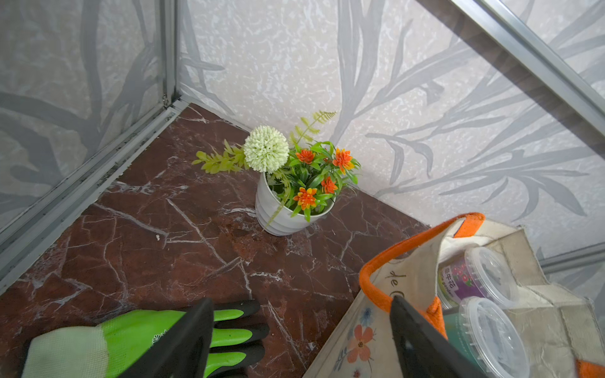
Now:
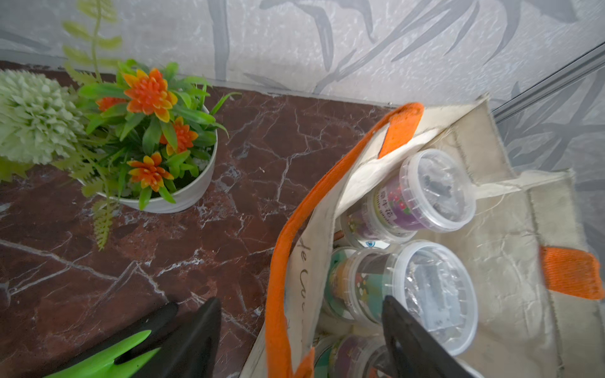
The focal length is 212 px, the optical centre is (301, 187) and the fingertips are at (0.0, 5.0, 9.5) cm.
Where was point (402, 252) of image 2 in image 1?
[470, 301]
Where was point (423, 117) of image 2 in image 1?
[482, 224]
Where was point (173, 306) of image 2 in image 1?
[258, 304]
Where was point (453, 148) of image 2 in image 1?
[500, 254]
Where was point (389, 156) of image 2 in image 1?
[459, 241]
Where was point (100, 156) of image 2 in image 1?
[286, 178]
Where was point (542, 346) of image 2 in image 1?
out of view
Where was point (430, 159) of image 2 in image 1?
[485, 255]
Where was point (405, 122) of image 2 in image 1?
[473, 221]
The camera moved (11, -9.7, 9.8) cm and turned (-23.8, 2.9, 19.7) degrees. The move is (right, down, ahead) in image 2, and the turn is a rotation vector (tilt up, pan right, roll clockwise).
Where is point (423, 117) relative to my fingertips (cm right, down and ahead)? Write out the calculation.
Match in image 1: (482, 224)
Lens distortion: small, but non-square pixels can throw off triangulation
Depth ≈ 16.7 cm
Right of the camera ≈ 9.7 cm
Down from the camera ≈ -5.2 cm
From the fingertips = (right, down, depth) - fingertips = (9.7, -5.2, 16.7) - (0.0, 5.0, 9.5) = (9.7, -10.2, 7.2) cm
If I closed now, would that point be between the fingertips? no
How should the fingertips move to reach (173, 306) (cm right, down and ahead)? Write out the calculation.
Match in image 1: (258, 304)
Lens distortion: small
With the camera's turn undone = (258, 304) rotated by (23.8, -2.9, -19.7) degrees = (276, 216)
Disparity in x = 276 - 173 = 103 px
Pixels from centre = 276 - 301 = -25 px
Depth = (focal length * move right - pixels from centre * move ahead) / disparity = (212 * 11 - (-25) * 9.8) / 103 = (2332 - (-245)) / 103 = 2577 / 103 = 25.0 cm
Right of the camera ≈ -15.1 cm
Down from the camera ≈ 13.2 cm
From the fingertips = (right, down, depth) - fingertips = (-15.1, 13.2, 25.0) - (0.0, 5.0, 9.5) = (-15.1, 8.2, 15.5) cm
If I closed now, would that point be between the fingertips? no
